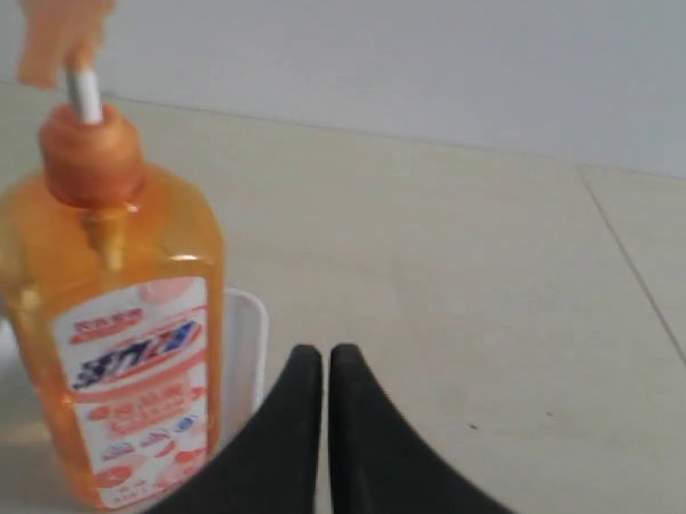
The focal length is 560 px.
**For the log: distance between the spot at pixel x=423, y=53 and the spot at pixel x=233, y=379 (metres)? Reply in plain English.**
The Euclidean distance from the spot at pixel x=423, y=53 to the spot at pixel x=233, y=379 measures 0.452 meters.

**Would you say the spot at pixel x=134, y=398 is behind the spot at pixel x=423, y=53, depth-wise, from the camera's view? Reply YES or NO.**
NO

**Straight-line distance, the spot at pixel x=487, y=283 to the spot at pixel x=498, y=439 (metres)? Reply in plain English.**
The spot at pixel x=487, y=283 and the spot at pixel x=498, y=439 sit about 0.175 meters from each other.

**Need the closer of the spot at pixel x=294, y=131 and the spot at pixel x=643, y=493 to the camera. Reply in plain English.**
Comparing how far the spot at pixel x=294, y=131 and the spot at pixel x=643, y=493 are from the camera, the nearer is the spot at pixel x=643, y=493.

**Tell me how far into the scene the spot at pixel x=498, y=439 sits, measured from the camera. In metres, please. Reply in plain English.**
The camera is separated from the spot at pixel x=498, y=439 by 0.438 meters.

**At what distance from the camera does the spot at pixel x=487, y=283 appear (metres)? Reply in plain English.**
The estimated depth of the spot at pixel x=487, y=283 from the camera is 0.569 meters.

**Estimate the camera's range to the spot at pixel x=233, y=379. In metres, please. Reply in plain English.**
The spot at pixel x=233, y=379 lies at roughly 0.442 meters from the camera.

